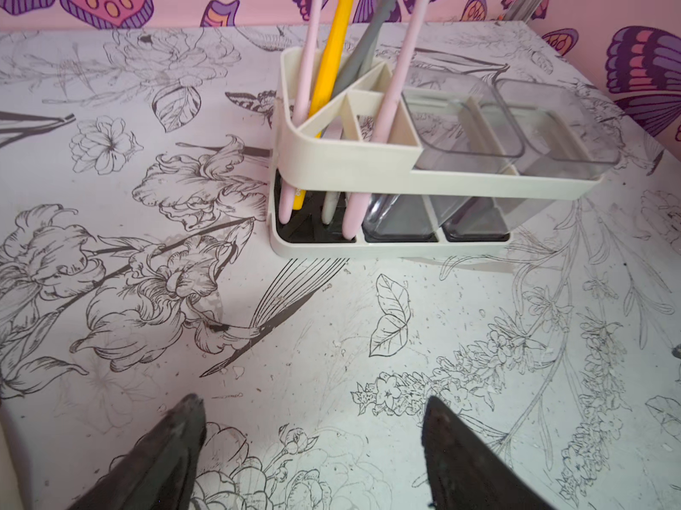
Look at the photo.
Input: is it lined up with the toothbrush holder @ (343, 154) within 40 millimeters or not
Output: No.
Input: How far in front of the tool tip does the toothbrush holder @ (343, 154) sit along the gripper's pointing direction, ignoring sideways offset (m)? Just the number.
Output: 0.088
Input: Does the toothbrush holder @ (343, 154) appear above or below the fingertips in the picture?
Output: Above.
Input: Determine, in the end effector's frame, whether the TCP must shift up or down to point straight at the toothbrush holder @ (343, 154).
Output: up
